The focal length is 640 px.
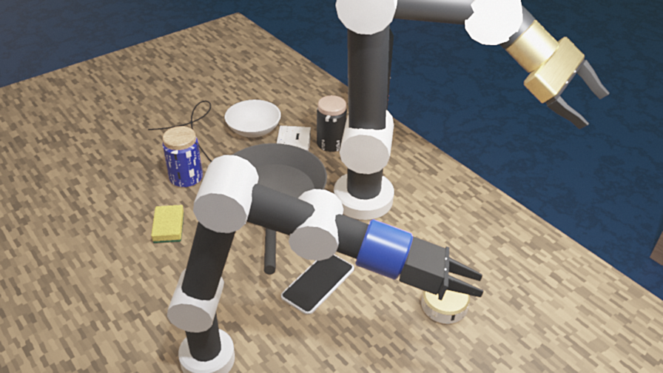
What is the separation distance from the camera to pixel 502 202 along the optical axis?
140.9 centimetres

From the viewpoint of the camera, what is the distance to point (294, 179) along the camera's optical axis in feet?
4.758

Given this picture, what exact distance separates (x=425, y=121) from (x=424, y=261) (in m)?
2.024

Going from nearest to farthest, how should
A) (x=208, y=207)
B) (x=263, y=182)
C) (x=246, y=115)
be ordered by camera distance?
(x=208, y=207) → (x=263, y=182) → (x=246, y=115)

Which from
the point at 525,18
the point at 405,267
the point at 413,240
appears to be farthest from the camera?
the point at 525,18

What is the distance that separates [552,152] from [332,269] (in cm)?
173.6

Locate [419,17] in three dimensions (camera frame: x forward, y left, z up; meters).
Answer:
(1.113, -0.153, 0.292)

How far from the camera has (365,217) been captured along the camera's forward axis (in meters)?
1.353

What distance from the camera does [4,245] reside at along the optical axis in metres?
1.290

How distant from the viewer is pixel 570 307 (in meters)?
1.194

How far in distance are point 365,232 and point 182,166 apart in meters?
0.625

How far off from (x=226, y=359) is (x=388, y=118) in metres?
0.563

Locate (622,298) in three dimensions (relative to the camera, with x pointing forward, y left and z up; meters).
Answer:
(1.212, -0.547, -0.211)

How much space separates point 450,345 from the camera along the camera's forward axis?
112.6 centimetres

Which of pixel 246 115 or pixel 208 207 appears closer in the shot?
pixel 208 207

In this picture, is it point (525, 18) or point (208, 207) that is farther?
point (525, 18)

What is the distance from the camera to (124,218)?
135.3 centimetres

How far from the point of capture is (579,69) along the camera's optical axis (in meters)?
1.182

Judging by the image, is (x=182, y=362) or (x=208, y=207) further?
(x=182, y=362)

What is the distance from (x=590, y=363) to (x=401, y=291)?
0.348 meters

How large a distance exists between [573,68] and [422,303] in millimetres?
507

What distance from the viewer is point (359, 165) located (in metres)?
1.276

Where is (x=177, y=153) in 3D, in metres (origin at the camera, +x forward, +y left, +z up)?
(1.361, 0.326, 0.069)
